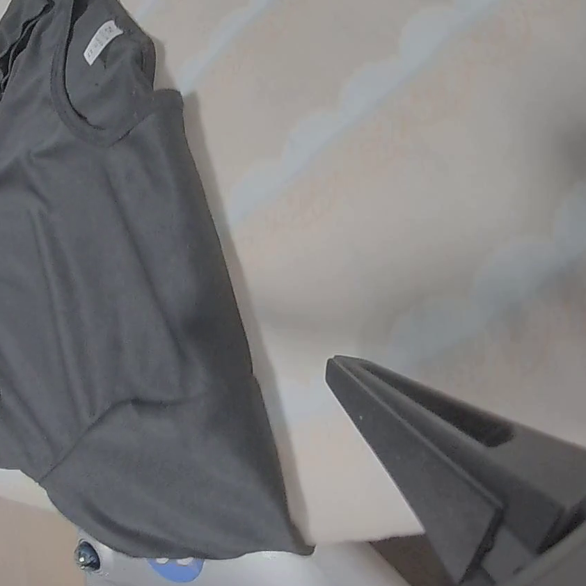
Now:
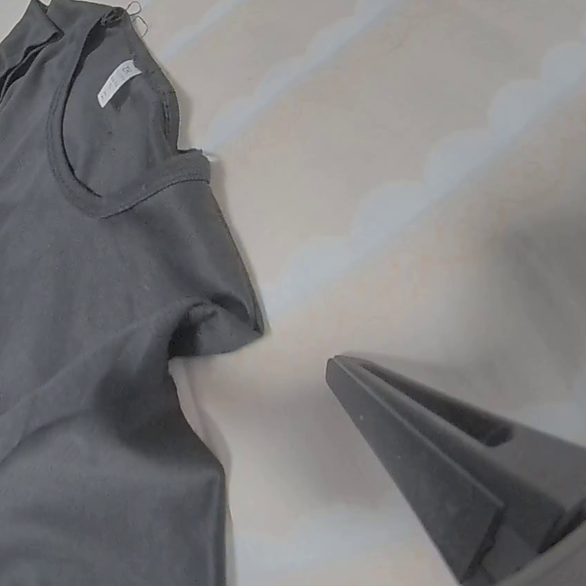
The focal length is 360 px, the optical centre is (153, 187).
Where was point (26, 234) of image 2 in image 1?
[44, 188]
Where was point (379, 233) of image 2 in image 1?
[300, 155]
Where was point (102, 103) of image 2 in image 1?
[90, 62]
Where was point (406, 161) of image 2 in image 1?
[324, 92]
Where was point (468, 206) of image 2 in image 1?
[373, 127]
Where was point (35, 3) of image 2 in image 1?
out of view
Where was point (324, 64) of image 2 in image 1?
[262, 11]
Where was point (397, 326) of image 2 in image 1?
[313, 231]
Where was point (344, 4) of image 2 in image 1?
out of view
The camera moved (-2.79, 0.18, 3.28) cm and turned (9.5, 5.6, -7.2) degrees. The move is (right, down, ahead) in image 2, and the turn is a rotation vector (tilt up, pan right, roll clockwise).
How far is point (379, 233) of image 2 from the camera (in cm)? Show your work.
Match in image 1: (300, 155)
Lens distortion: too large to triangulate
Estimated depth ≈ 9.9 cm
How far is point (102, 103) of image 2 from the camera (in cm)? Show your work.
Match in image 1: (90, 62)
Lens distortion: small
Corrected for the turn = (90, 62) rotated by (-9.5, -5.6, 7.2) degrees = (69, 115)
Disparity in x = 69 - 102 = -33 px
Pixels from centre = 69 - 153 = -84 px
Depth = (focal length × move right - pixels from centre × move ahead) / disparity = (360 × (-2.79) - (-84) × 3.28) / (-33) = (-1004.4 - (-275.52)) / (-33) = -728.88 / (-33) = 22.1 cm
